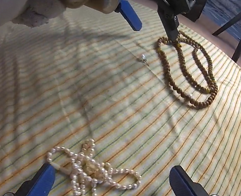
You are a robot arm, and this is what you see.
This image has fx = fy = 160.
The picture puts the point at <11, 67> at a depth of 163 millimeters.
The depth of the point at <172, 24> is 162 millimeters.
Between the point at <226, 180> and the point at <20, 73>, the one lying at greater depth is the point at <20, 73>.
Seen from the camera, the point at <111, 147> lies at a depth of 127 millimeters.
Between the point at <213, 57> and the point at <176, 162>, the one that lies farther from the camera is the point at <213, 57>.
